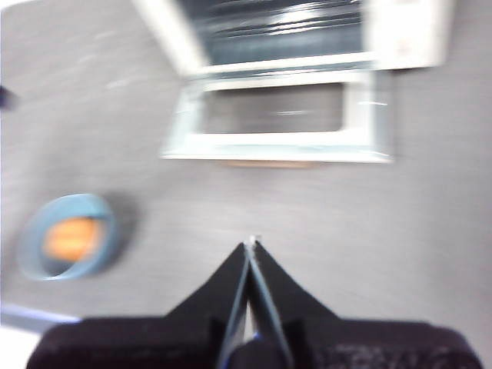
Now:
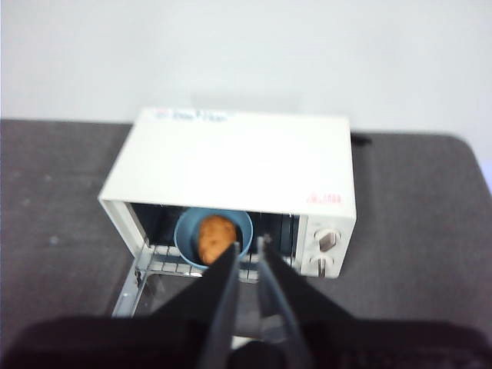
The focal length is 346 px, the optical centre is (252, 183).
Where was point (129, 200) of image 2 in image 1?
out of view
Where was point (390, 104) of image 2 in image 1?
out of view
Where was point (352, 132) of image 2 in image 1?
out of view
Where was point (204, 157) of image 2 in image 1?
out of view
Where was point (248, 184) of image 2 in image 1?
out of view
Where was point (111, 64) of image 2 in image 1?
out of view
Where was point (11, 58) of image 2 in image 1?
out of view
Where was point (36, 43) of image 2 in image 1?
out of view
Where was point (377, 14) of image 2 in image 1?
out of view
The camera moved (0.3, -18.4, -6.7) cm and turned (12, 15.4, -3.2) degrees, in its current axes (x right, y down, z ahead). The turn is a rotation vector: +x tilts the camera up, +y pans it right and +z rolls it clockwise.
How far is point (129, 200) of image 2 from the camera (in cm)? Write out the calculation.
Match in image 1: out of view, so can't triangulate
Depth ≈ 48.3 cm
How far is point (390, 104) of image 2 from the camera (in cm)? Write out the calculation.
Match in image 1: out of view, so can't triangulate
Depth ≈ 79.6 cm
